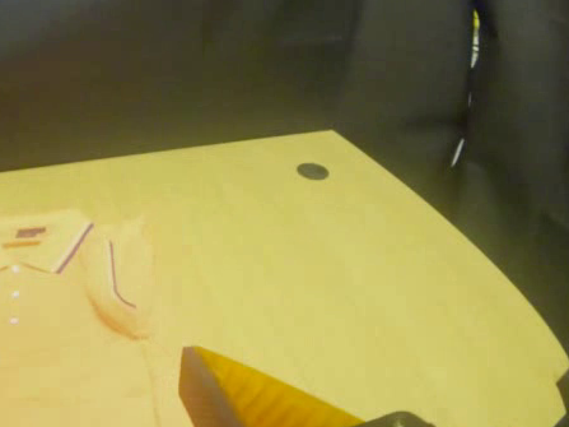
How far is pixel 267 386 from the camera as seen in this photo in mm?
126

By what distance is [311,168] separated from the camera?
0.69 metres

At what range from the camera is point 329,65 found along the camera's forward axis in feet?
2.35

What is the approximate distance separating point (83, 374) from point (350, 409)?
0.25 meters

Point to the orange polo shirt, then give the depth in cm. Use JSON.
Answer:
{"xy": [42, 390], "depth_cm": 27.8}

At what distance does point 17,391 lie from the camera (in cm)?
26.7

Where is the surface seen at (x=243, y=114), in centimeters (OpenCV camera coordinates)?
(-6.5, -19.5, 70.0)

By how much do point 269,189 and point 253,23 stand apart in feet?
0.97

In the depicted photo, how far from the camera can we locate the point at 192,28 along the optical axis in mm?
548

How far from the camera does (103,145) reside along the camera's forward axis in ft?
2.00

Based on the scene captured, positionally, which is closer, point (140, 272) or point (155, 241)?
point (140, 272)

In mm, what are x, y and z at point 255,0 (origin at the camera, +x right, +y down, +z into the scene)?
(-11, -367, 564)

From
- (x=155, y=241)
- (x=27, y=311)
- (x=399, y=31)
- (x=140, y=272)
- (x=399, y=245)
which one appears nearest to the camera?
(x=27, y=311)

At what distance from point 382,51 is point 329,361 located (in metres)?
0.61

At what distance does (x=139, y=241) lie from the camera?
0.45 metres

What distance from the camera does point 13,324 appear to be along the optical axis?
0.32 meters

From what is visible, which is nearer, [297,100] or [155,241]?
[155,241]

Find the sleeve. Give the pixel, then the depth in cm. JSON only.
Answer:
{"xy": [126, 275], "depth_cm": 40.7}

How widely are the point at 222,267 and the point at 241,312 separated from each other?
0.07 metres
